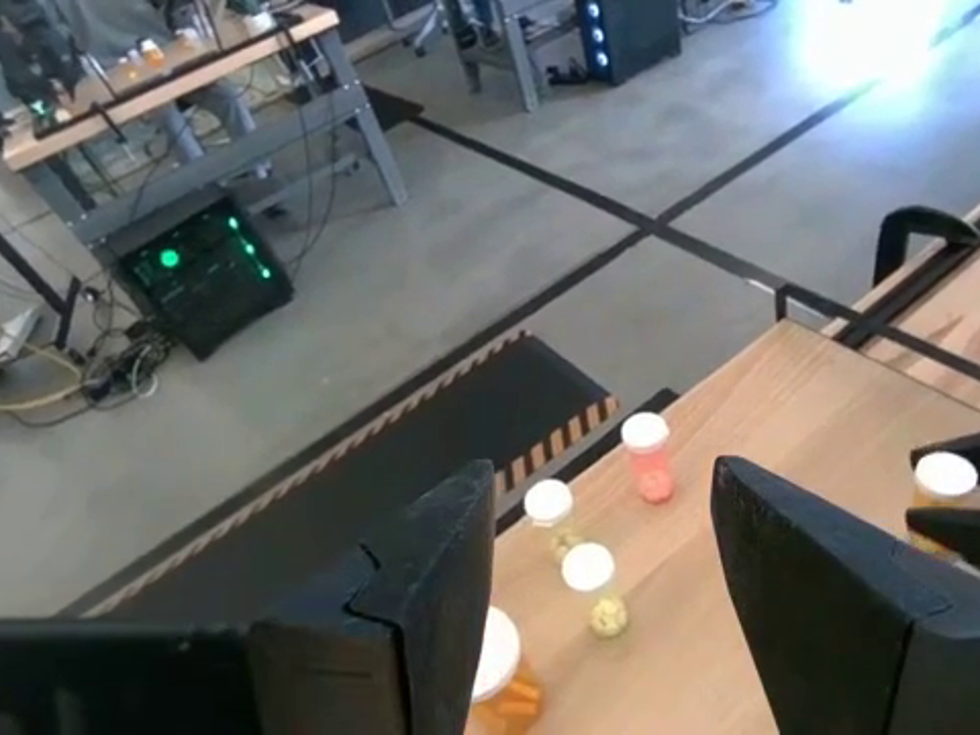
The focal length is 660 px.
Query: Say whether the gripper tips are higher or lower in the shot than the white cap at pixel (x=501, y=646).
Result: In the shot, the gripper tips appear higher than the white cap at pixel (x=501, y=646).
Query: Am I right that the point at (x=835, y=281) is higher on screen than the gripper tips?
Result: Yes.
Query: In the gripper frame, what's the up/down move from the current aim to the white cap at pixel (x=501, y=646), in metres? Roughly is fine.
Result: Go 0.17 m down.
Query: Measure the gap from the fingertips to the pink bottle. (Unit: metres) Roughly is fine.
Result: I estimate 0.29 m.
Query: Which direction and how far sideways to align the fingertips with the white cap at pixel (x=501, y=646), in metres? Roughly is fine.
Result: Close to 0.03 m to the left.
